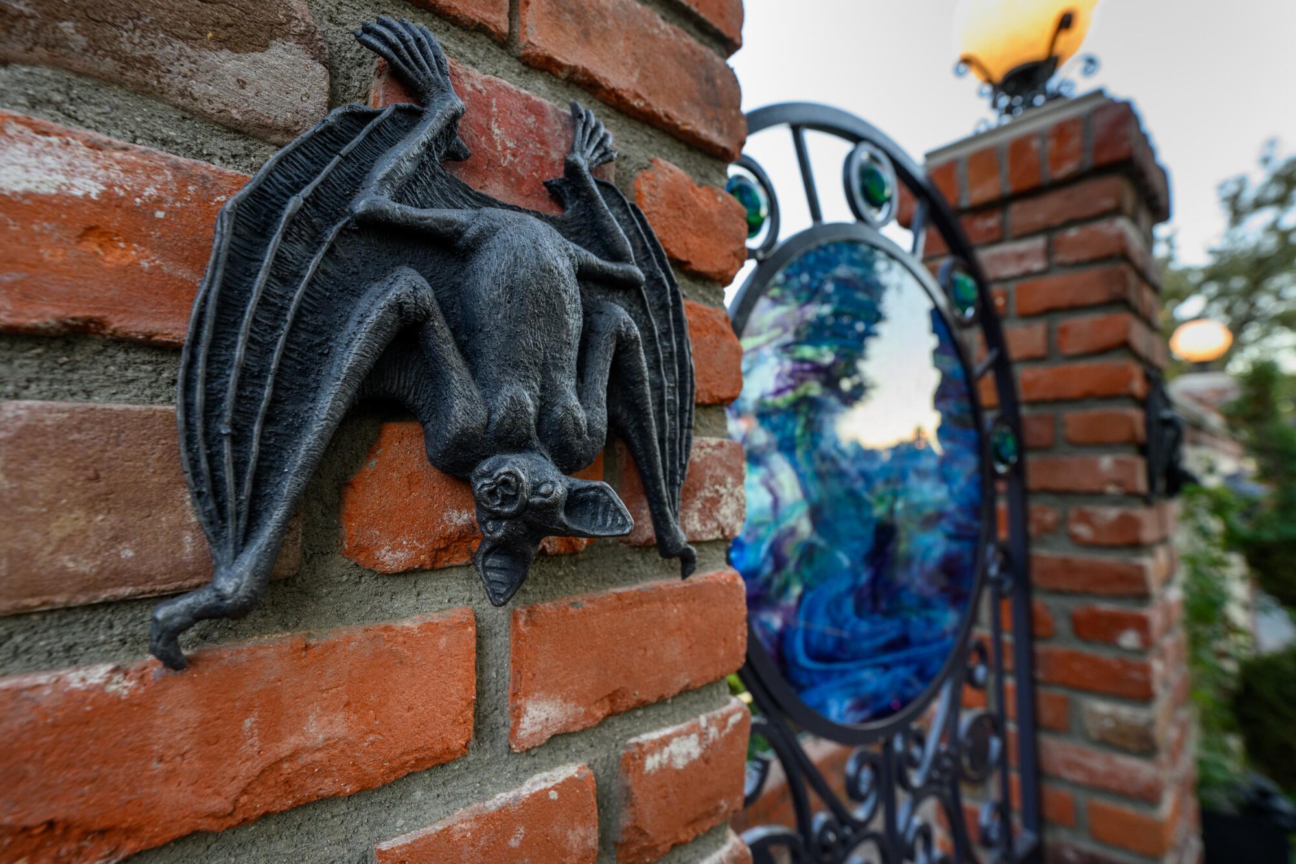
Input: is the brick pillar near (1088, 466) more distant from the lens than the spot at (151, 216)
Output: Yes.
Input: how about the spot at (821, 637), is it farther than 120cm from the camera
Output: No.
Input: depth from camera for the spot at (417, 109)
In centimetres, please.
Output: Approx. 42.8cm.
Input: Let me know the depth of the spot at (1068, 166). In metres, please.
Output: Approx. 1.242m.
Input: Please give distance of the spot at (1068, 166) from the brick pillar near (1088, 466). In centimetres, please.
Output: Approx. 49.6cm.
